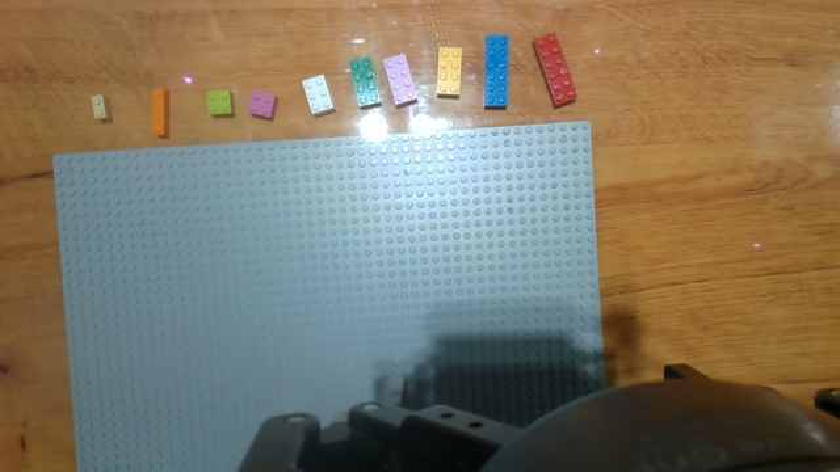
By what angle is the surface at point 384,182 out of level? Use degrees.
About 1°
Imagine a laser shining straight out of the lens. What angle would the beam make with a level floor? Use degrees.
About 89°
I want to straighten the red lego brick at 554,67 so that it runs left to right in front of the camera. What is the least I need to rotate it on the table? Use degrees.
About 70°
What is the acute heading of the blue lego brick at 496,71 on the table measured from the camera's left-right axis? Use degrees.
About 90°
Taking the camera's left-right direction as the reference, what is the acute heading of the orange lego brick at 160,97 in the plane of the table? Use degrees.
About 90°
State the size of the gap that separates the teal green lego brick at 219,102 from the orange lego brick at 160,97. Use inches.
About 1 inch
